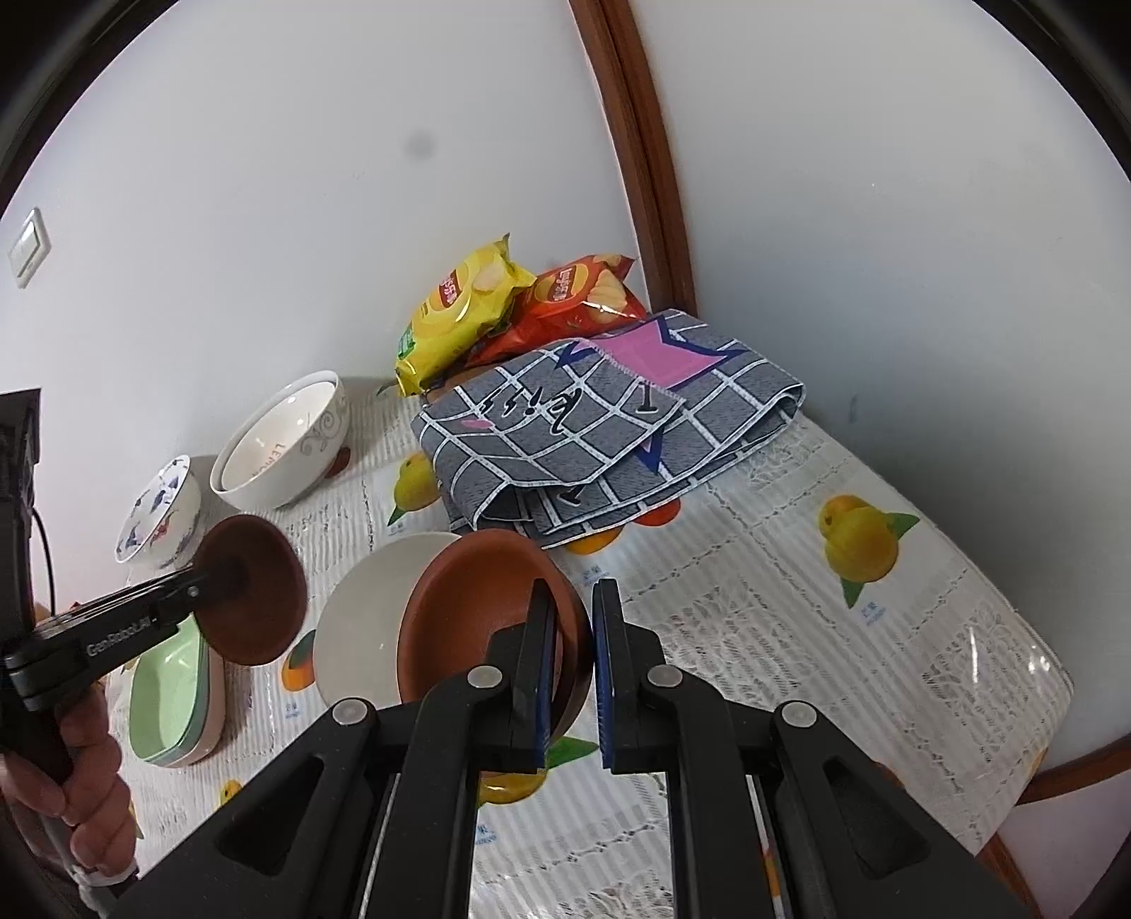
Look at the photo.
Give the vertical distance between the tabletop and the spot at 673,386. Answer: 3.0 centimetres.
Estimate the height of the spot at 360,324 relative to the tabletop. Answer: 8.3 centimetres.
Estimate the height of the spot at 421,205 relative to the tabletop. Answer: 18.9 centimetres.
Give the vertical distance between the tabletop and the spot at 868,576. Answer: 0.0 centimetres.
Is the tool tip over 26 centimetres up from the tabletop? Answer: No.
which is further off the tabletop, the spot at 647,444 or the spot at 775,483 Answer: The spot at 647,444.
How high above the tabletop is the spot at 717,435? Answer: 2.9 centimetres.
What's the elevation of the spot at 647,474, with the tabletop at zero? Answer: 1.7 centimetres.
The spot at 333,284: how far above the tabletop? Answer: 14.7 centimetres.
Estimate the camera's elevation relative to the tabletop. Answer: 23.2 centimetres.
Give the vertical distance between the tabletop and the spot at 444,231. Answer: 14.5 centimetres.
